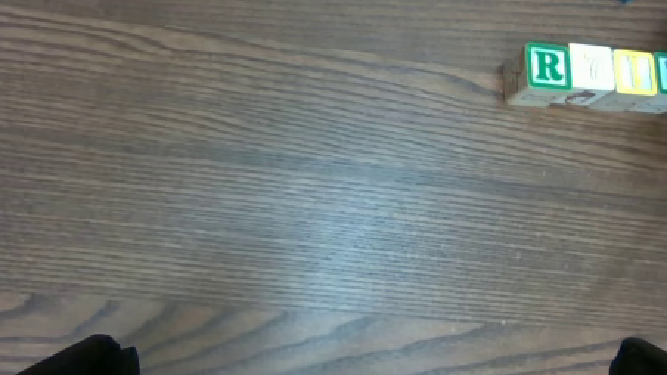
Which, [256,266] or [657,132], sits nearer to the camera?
[256,266]

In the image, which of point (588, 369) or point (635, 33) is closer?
point (588, 369)

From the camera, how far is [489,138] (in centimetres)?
30.8

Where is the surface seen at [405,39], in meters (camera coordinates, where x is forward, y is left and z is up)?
(0.315, -0.047, 0.097)

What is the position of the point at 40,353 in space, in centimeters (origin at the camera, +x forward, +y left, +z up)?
(25.3, 15.2, -8.7)

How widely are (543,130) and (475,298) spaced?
0.122 metres

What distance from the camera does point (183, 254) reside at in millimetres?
271

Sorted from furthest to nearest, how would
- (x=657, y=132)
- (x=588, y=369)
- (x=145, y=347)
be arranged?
(x=657, y=132), (x=588, y=369), (x=145, y=347)

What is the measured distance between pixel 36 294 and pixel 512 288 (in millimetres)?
271

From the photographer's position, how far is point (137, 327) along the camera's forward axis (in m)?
0.261

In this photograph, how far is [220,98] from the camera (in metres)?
0.291

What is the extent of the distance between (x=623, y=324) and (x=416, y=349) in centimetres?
13.9

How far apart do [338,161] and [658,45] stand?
0.257 meters

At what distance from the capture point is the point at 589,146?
0.317 metres

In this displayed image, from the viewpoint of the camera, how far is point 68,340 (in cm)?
25.6

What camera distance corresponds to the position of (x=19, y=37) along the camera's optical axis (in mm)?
283

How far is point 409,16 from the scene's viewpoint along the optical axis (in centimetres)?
31.8

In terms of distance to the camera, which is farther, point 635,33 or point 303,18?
point 635,33

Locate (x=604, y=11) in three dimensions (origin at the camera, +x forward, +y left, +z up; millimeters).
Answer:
(340, -198, 129)

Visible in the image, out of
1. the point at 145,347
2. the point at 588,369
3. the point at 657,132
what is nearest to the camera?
the point at 145,347

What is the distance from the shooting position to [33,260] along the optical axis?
0.261 metres

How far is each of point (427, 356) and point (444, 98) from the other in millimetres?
162

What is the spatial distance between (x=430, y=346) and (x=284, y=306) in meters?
0.089
